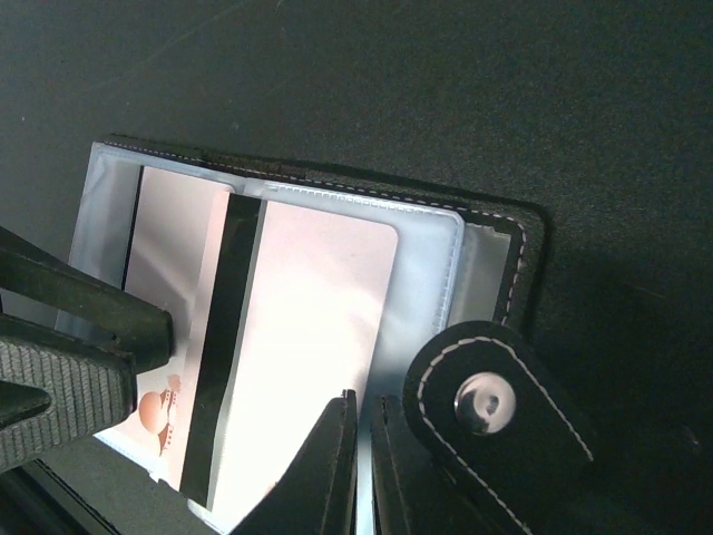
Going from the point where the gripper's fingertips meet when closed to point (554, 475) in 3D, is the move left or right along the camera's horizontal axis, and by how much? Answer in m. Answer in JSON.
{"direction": "right", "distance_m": 0.027}

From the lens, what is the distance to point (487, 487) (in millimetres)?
65

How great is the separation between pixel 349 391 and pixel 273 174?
0.207 feet

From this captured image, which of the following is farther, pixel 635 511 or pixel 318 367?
pixel 318 367

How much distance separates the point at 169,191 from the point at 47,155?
3.87 inches

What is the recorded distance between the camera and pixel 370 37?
0.109 m

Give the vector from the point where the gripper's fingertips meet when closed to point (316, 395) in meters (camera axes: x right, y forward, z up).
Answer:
(-0.011, 0.006, 0.004)

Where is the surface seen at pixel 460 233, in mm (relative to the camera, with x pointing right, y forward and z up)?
(22, 88, 7)

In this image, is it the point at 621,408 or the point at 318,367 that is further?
the point at 318,367

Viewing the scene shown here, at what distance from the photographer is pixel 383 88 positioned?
107mm

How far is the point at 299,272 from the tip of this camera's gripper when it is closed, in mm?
37

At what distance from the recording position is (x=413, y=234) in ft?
0.300

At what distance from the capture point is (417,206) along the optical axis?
92 millimetres

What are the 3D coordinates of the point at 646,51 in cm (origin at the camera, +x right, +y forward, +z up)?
(5.5, 8.0, 4.0)

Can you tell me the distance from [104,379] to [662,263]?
0.115 metres

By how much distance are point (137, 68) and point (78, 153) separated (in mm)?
45

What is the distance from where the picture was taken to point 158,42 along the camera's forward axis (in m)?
0.149

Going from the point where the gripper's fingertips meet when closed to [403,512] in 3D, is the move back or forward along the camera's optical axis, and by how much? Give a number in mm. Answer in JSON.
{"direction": "back", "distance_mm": 40}

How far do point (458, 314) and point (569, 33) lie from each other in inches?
2.39

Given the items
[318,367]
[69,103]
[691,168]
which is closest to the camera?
[691,168]

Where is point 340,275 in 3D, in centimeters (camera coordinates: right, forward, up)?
(-0.3, 9.9, -0.2)

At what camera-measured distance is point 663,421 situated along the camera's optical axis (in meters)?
0.077

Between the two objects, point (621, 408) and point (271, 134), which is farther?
point (271, 134)

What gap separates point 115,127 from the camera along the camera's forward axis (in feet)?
0.526

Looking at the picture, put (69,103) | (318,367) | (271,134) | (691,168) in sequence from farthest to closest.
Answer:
(69,103)
(271,134)
(318,367)
(691,168)

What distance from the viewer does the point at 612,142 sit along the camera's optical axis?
8.2 cm

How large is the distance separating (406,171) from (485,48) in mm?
31
